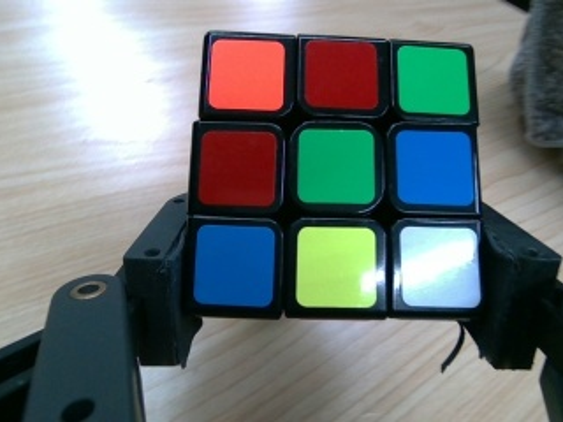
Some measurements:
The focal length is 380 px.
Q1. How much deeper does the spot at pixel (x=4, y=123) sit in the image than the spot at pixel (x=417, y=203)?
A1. 106 millimeters

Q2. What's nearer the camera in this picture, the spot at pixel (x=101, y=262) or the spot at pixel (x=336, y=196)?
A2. the spot at pixel (x=336, y=196)

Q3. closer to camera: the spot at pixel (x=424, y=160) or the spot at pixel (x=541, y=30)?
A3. the spot at pixel (x=424, y=160)

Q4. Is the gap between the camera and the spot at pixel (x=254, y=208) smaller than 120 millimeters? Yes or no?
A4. yes

